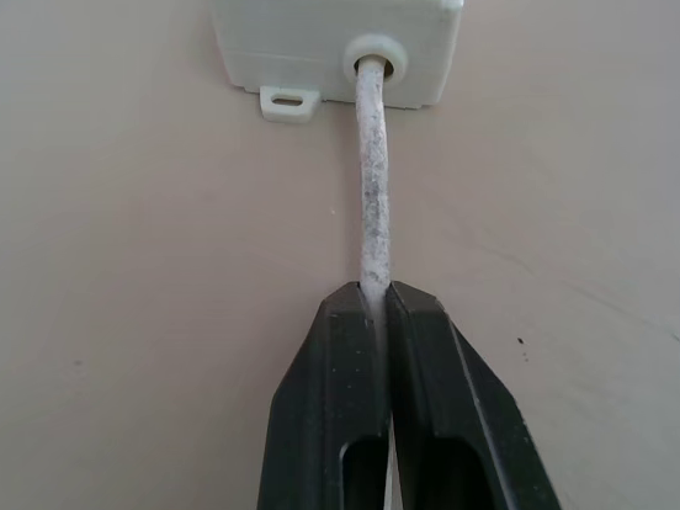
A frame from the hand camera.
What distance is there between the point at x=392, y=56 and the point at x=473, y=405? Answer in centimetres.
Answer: approximately 8.7 centimetres
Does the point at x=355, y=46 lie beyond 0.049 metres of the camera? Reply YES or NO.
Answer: YES
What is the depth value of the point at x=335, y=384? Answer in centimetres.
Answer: approximately 6.3 centimetres
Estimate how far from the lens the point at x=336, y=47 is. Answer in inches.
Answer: approximately 4.7 inches
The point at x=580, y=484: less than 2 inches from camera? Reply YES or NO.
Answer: NO
